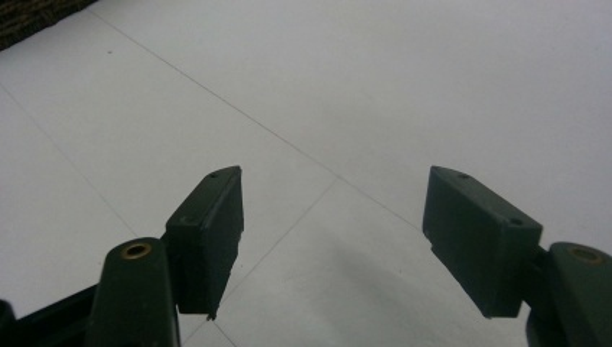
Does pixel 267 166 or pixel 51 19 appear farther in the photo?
pixel 51 19

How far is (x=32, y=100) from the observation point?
22.0cm

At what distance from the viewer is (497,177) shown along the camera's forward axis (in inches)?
6.47

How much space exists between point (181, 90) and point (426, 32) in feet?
0.60

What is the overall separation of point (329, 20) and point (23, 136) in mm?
229

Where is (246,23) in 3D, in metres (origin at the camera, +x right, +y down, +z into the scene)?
(-0.048, -0.121, 0.254)

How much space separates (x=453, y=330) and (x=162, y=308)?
0.12m

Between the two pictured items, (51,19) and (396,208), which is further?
(51,19)

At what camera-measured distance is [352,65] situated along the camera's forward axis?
0.716ft

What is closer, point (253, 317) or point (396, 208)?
point (253, 317)

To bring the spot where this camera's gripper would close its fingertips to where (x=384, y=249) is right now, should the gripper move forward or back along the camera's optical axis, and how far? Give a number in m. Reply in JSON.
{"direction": "forward", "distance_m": 0.035}

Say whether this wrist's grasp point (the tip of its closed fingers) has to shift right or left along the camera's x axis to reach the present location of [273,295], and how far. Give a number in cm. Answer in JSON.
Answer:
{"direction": "left", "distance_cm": 2.3}

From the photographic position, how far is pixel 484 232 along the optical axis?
72 millimetres

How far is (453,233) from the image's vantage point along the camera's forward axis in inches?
3.33

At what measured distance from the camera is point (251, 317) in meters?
0.14

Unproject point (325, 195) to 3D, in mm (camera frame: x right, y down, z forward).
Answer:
(11, 12, 165)

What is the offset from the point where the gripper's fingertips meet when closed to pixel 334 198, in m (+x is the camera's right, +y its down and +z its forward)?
(0.006, 0.007, 0.051)

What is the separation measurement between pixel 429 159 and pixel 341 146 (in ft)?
0.16

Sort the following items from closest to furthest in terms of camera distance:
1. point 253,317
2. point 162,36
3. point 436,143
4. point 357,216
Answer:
1. point 253,317
2. point 357,216
3. point 436,143
4. point 162,36

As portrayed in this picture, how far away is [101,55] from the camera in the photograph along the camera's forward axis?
0.24 m

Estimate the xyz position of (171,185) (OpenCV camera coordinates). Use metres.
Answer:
(-0.075, 0.007, 0.175)

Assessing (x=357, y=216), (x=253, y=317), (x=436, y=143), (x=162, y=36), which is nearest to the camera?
(x=253, y=317)

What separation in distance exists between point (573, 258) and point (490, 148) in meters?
0.13

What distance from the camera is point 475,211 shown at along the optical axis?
0.07 metres

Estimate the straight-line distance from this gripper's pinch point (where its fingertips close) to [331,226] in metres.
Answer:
0.05

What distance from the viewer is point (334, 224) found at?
0.16 metres
